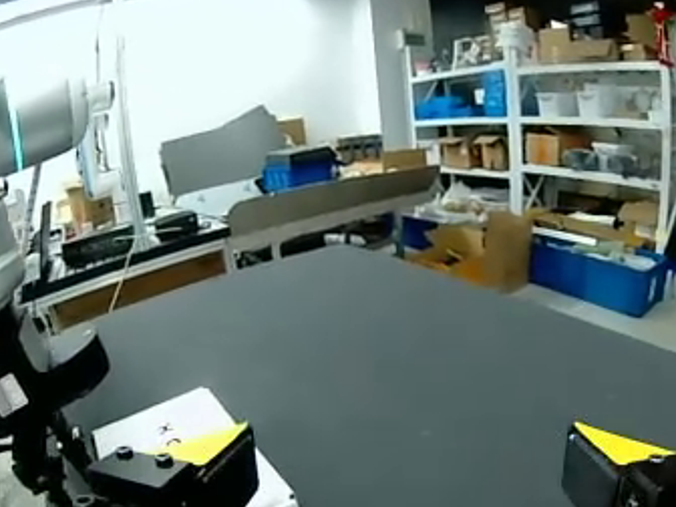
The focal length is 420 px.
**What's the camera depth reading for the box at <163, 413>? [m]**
0.38 m.

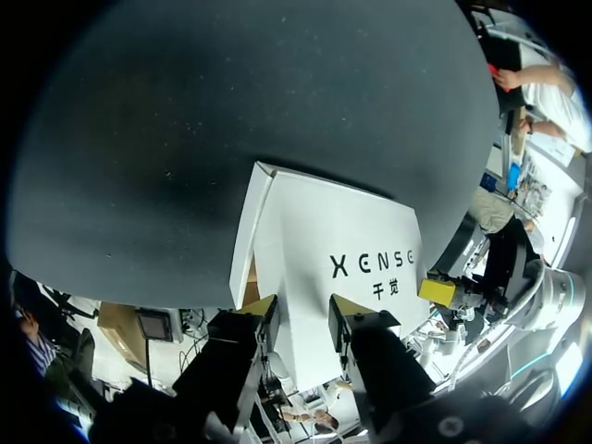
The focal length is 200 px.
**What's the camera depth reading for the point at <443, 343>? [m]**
0.91 m.

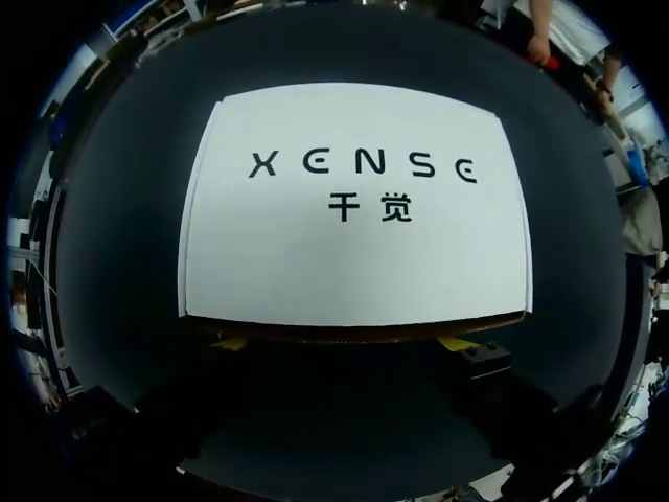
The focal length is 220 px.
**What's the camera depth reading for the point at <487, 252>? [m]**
0.10 m.

